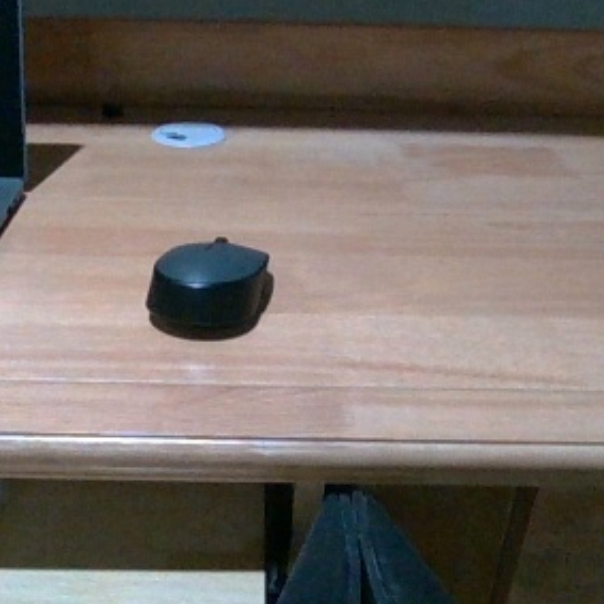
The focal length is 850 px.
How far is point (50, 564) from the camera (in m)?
0.39
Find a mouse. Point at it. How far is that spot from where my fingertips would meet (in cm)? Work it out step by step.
Where the fingertips would meet: at (325, 521), depth: about 10.0 cm
Mouse: at (212, 287), depth: about 42.1 cm
Forward = object depth - fingertip depth = 42.1 - 10.0 = 32.1 cm
Right of the fingertips: about -3.1 cm
Down from the fingertips: about -4.4 cm
Total distance = sqrt(forward^2 + right^2 + down^2) = sqrt(32.1^2 + (-3.1)^2 + (-4.4)^2) = 32.5 cm
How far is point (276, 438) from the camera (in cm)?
36.1
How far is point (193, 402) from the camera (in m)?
0.38
